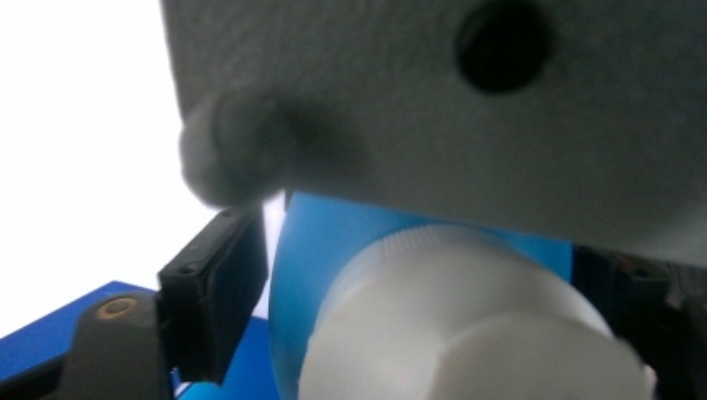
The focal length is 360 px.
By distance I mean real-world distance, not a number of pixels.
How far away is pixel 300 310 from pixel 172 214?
323 millimetres

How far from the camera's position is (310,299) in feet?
0.321

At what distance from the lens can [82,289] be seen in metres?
0.397

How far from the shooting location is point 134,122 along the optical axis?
1.168ft

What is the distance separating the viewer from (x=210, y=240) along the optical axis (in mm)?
100

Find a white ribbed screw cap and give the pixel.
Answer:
(467,325)

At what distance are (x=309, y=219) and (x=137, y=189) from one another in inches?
13.71

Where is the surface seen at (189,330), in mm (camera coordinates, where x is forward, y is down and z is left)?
(87, 32, 40)

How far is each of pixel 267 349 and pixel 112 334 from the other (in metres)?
0.291

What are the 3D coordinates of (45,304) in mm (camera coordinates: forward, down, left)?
(405, 118, 347)

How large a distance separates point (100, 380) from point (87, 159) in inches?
15.25

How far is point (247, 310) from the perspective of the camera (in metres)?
0.109

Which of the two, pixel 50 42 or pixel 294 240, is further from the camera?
pixel 50 42

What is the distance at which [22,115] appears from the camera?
0.364 m

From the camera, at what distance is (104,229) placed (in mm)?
381

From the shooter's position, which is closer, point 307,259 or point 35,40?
point 307,259

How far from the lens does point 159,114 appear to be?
0.353 m

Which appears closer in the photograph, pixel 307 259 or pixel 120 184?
pixel 307 259
